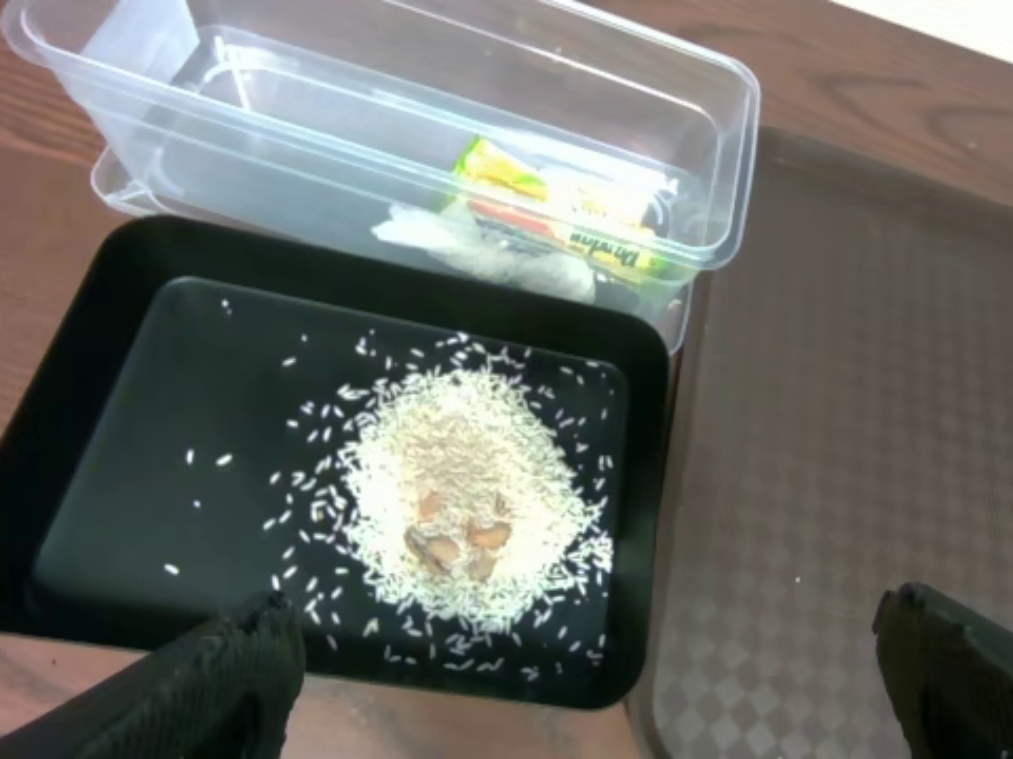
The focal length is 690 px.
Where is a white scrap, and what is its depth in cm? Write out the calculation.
Position in the image: (467, 239)
Endpoints: (391, 209), (597, 291)
Apparent span = √((597 − 391)² + (291 − 209)²) = 222 px
Real span ≈ 11.3 cm
Distance from the camera = focal length × real span ÷ apparent span = 690 × 11.3 ÷ 222 = 35.1 cm
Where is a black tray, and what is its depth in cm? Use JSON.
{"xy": [117, 422], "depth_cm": 31.4}
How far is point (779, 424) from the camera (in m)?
0.392
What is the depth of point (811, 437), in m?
0.393
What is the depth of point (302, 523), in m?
0.314
